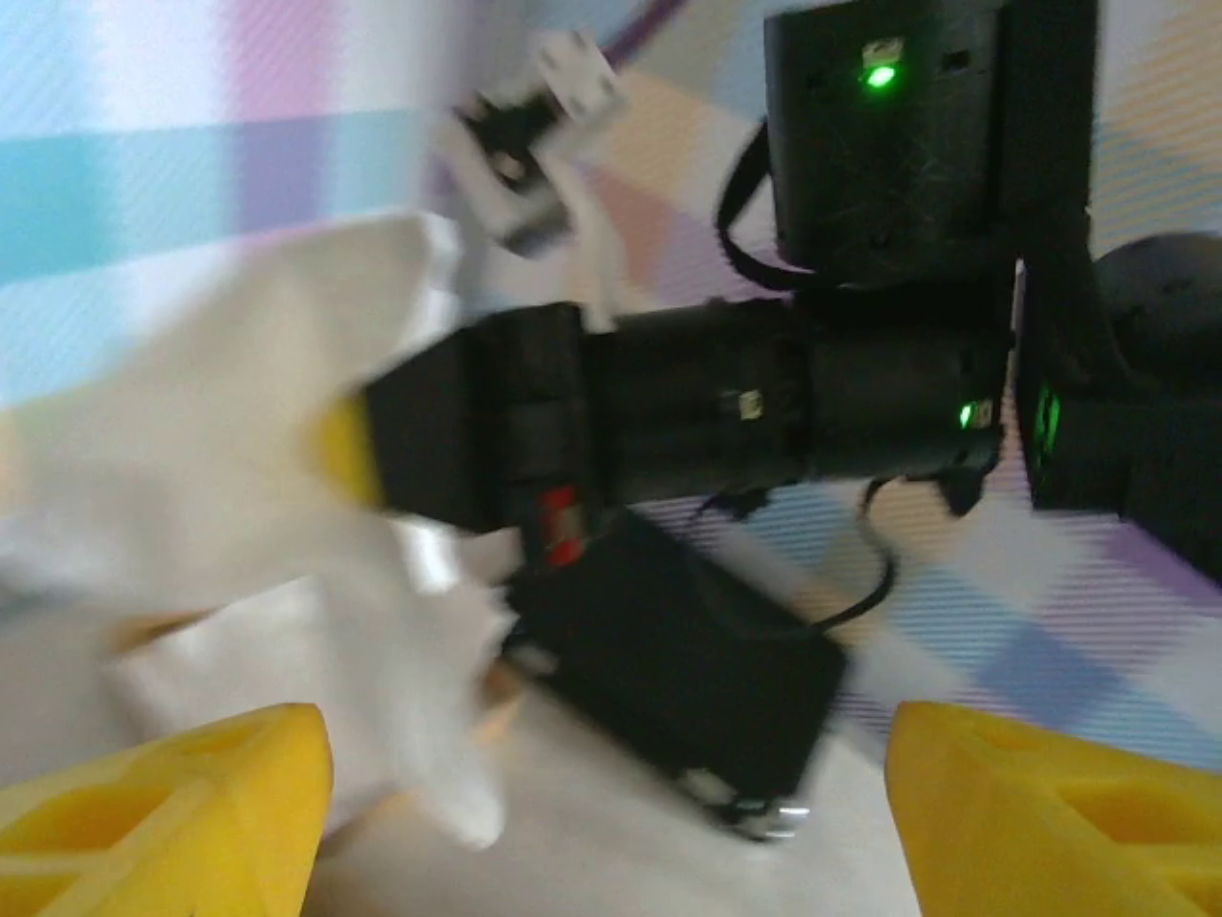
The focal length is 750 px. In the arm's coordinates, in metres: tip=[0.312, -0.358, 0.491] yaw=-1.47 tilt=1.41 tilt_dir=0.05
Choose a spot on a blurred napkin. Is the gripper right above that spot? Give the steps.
Blurred napkin: pixel (230, 402)
Going straight down, the gripper lands: below the picture
Gap right in the picture ≈ -0.101 m
Gap up in the picture ≈ 0.147 m
Picture right, in the arm's axes = (cos(yaw), sin(yaw)) = (cos(-1.47), sin(-1.47)) = (0.101, -0.995)
Picture up, in the arm's axes = (-sin(yaw), cos(yaw)) = (0.995, 0.101)
Move = gap right × picture right + gap up × picture up = -0.101 × (0.101, -0.995) + 0.147 × (0.995, 0.101) = (0.136, 0.115) m
Goal = tip + move = (0.312, -0.358) + (0.136, 0.115) = (0.448, -0.243) m
Distance to move = √(0.136² + 0.115²) = 0.178 m
Lined up (within 0.02 m)? 0.178 ≥ 0.02, so no
